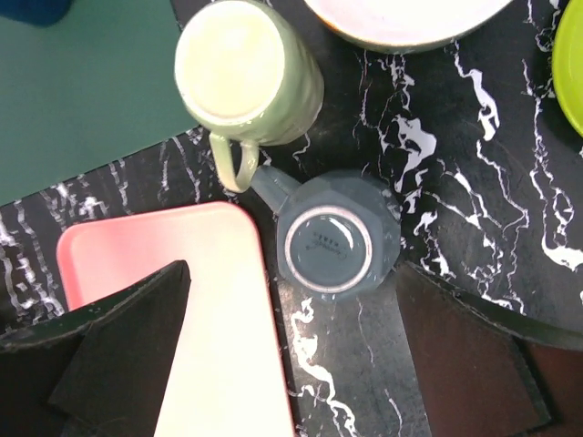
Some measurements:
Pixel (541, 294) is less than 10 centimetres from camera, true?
No
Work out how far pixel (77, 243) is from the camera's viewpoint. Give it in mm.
364 millimetres
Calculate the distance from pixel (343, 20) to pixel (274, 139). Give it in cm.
9.3 centimetres
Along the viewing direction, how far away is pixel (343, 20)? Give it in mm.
203 millimetres
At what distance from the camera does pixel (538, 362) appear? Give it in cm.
6.1 centimetres
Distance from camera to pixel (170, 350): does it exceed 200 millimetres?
No
